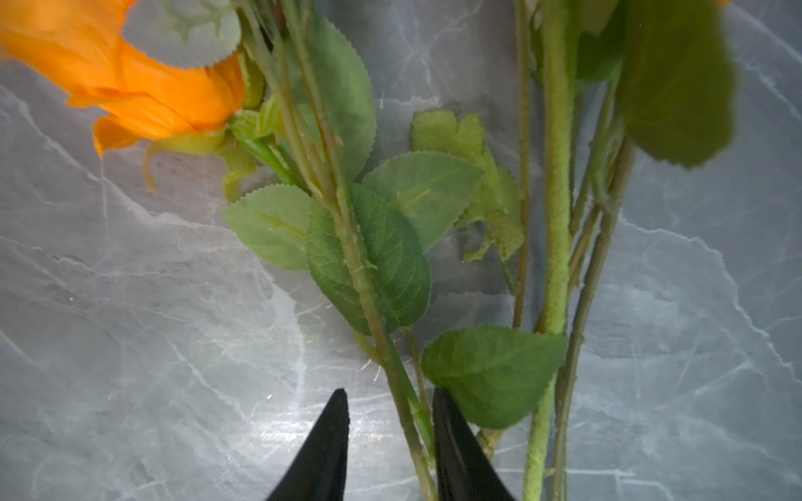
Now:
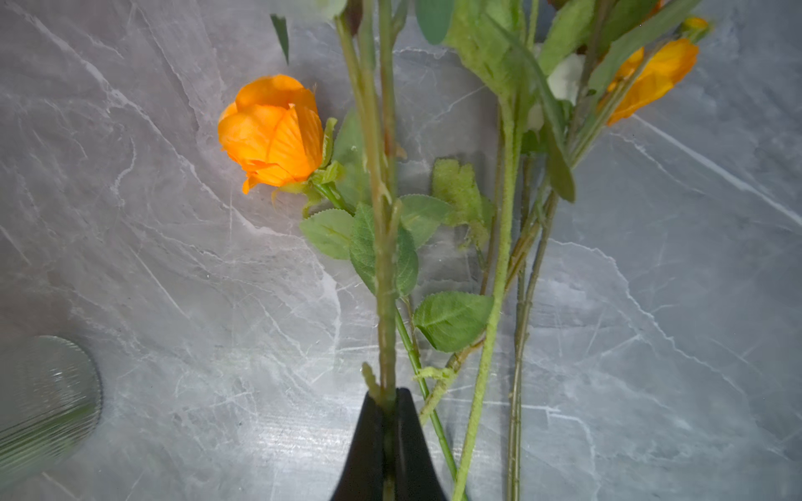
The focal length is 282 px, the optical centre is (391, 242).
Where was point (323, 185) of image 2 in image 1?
[258, 142]
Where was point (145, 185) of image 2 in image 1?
out of view
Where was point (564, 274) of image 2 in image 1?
[648, 277]
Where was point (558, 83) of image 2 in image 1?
out of view
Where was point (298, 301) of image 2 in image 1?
[234, 335]
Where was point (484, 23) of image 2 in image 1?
out of view
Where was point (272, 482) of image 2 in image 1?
out of view
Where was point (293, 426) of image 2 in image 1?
out of view
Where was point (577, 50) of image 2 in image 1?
out of view
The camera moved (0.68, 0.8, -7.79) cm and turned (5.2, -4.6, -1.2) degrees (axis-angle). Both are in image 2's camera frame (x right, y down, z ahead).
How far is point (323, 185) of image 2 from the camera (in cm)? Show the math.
Same point in image 1: (258, 142)
Lens distortion: small
With the camera's turn undone = (258, 142) rotated by (-5.2, 4.6, 1.2) degrees = (290, 170)
Shift in x = 290 - 323 = -33 px
Pixels from centre = 290 - 391 = -101 px
Depth = (focal length * move right - pixels from centre * move ahead) / shift = (282 * 0.68 - (-101) * (-7.79)) / (-33) = (191.76 - 786.79) / (-33) = -595.03 / (-33) = 18.0 cm
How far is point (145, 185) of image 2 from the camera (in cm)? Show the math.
Same point in image 1: out of view, so can't triangulate
Estimated depth: about 21.2 cm
